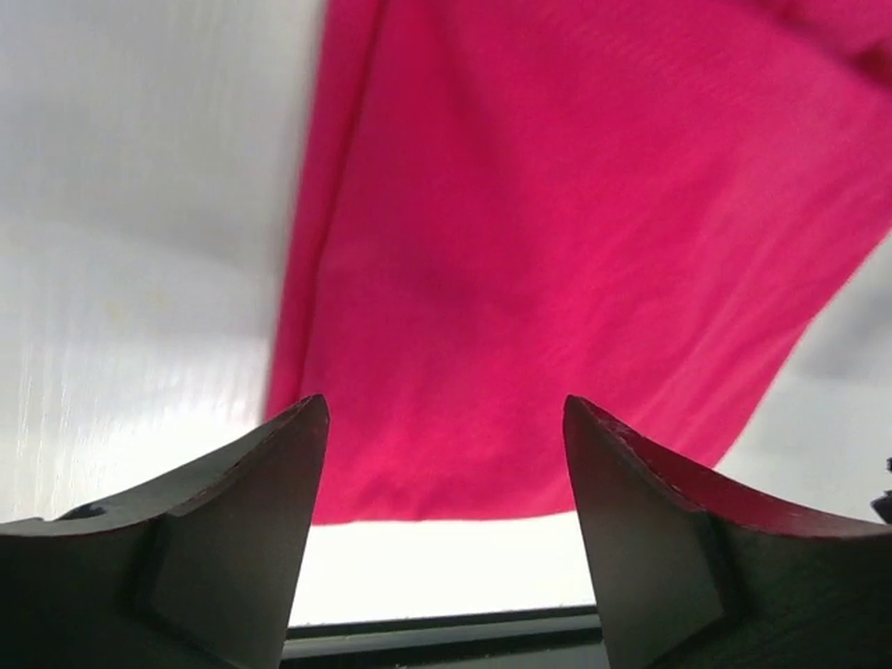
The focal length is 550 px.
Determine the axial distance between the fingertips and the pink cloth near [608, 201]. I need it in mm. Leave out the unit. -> 53
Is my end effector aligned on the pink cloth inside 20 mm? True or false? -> false
